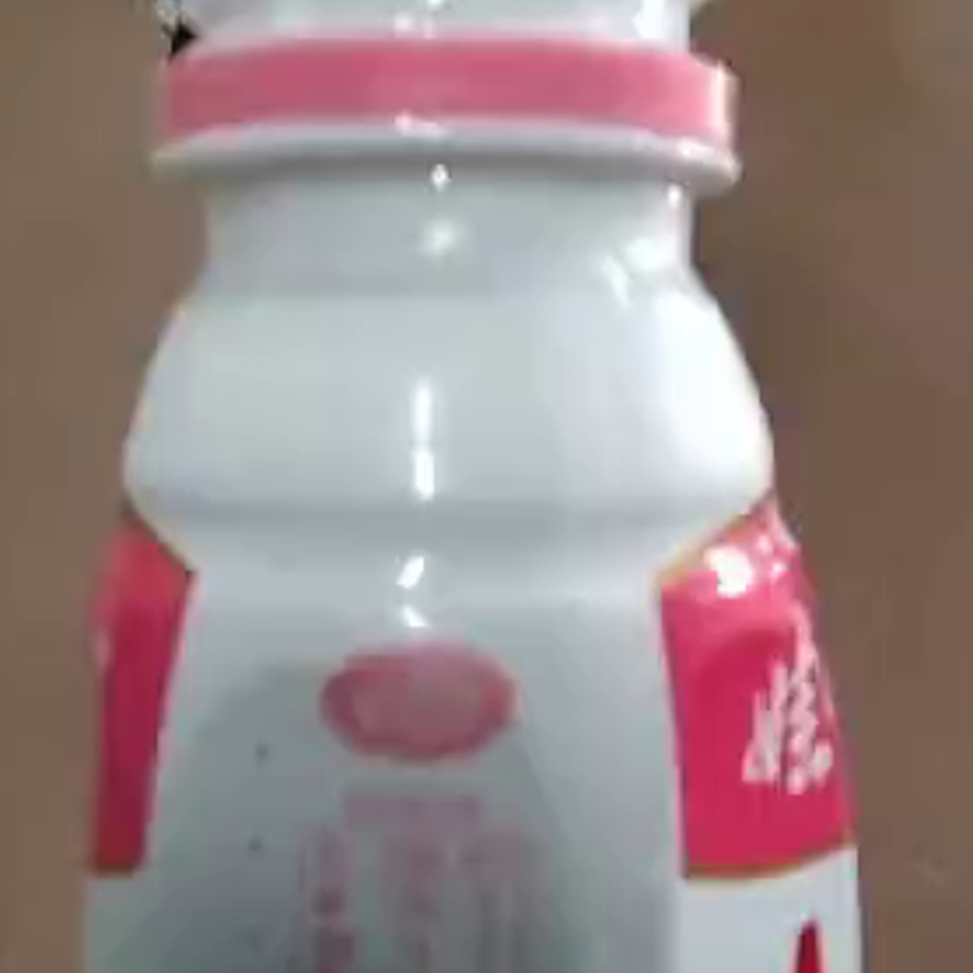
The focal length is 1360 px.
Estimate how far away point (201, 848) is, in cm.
8.6
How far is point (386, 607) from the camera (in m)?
0.08
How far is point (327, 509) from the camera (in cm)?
8.4
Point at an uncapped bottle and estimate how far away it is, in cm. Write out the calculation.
Position in the image: (421, 915)
Opposite edges: (103, 598), (810, 598)
Size in pixels = 810 - 103 = 707 px
True size ≈ 4.7 cm
Distance from the camera = focal length × true size / size in pixels = 1360 × 4.7 / 707 = 9.0 cm
